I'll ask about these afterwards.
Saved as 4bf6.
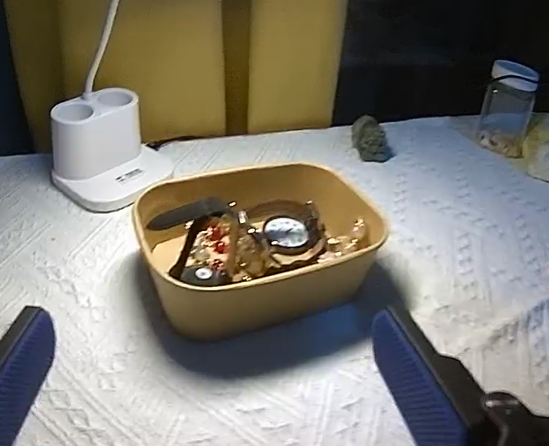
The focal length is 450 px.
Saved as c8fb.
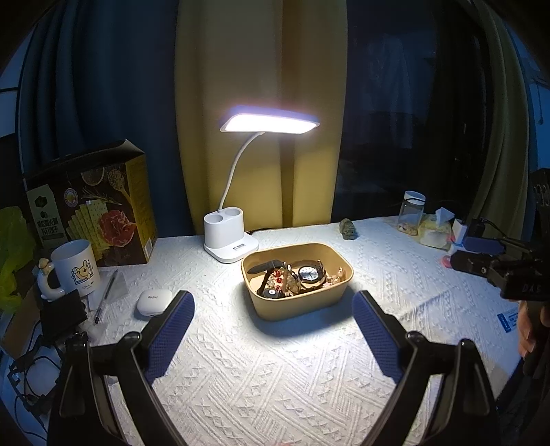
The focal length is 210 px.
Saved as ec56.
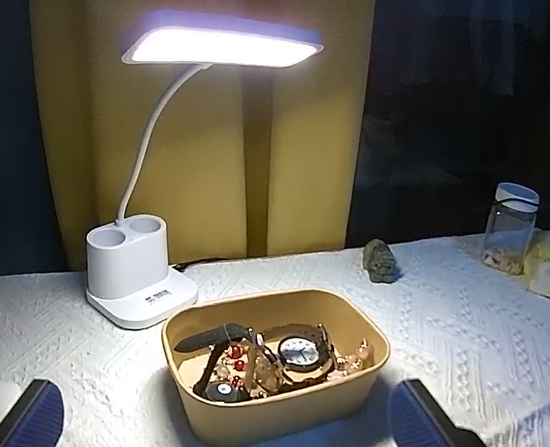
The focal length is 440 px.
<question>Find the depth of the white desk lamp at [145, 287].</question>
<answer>439 mm</answer>
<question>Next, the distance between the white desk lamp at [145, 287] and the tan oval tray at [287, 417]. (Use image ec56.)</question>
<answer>227 mm</answer>
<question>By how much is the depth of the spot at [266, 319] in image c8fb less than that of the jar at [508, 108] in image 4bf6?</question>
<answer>218 mm</answer>
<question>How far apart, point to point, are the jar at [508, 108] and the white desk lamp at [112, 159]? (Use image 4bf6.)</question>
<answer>479 mm</answer>
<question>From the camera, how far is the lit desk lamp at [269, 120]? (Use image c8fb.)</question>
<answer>231 mm</answer>
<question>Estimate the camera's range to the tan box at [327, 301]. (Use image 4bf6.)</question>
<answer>298 mm</answer>
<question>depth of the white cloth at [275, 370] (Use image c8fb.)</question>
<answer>221 mm</answer>
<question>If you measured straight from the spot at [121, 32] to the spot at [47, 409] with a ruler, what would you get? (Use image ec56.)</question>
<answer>381 mm</answer>
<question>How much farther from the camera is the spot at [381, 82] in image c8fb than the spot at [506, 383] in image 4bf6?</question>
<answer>169 mm</answer>
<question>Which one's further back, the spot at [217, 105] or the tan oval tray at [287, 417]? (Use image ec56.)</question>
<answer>the spot at [217, 105]</answer>
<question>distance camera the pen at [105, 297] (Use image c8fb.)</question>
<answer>281 mm</answer>
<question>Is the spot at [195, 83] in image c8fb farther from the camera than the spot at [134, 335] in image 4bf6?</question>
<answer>yes</answer>
